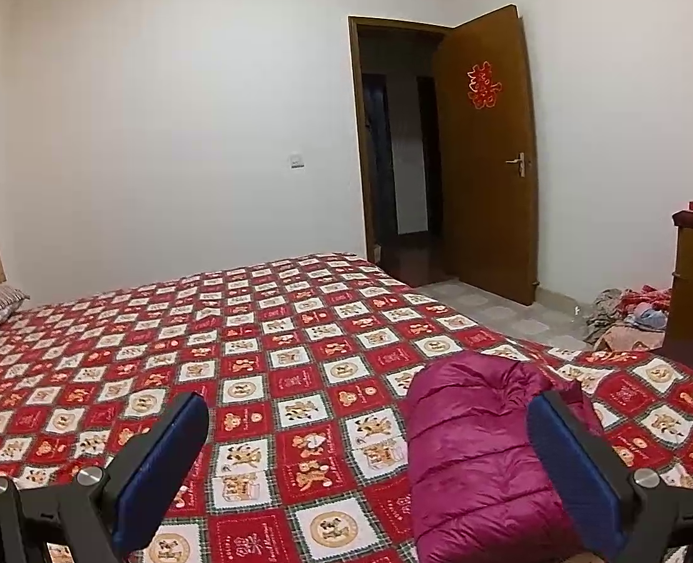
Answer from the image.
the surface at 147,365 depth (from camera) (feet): 2.6
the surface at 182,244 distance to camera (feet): 7.0
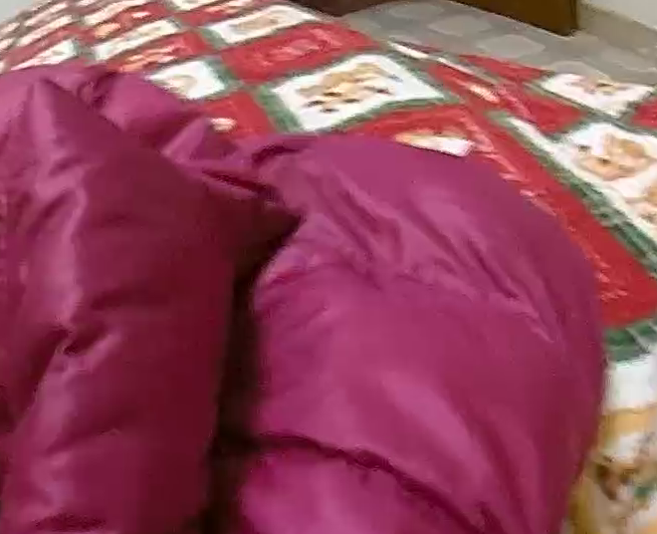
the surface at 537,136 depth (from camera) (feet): 0.9
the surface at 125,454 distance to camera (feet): 0.2
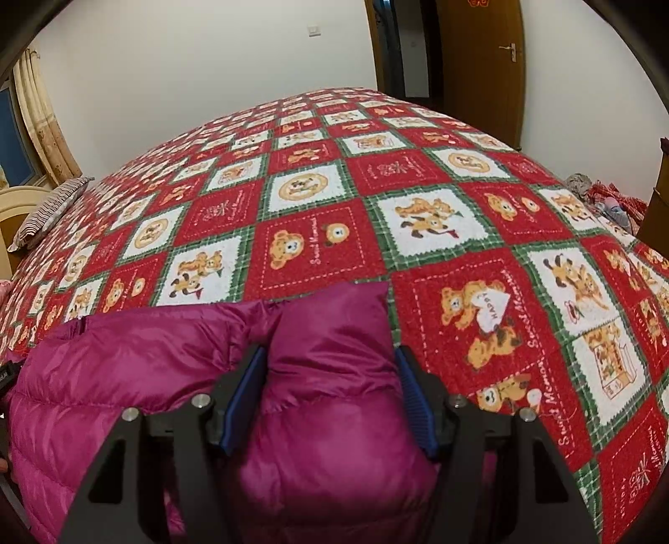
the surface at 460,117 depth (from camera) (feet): 5.6
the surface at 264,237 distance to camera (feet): 0.7
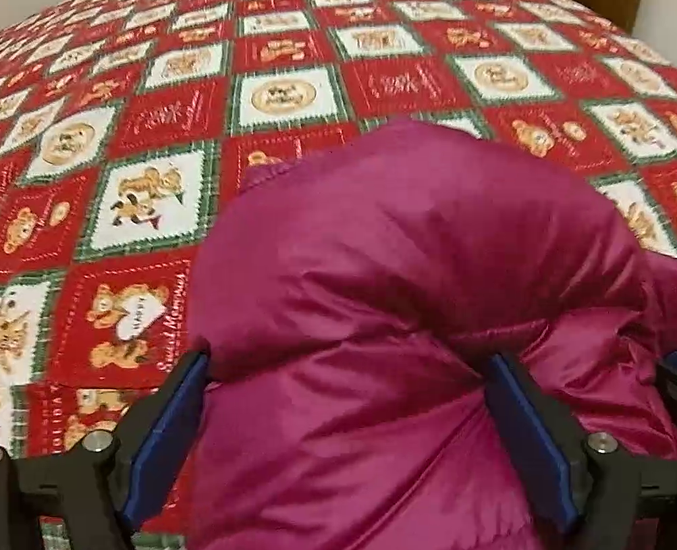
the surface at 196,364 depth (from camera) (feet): 0.3
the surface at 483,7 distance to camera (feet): 1.4
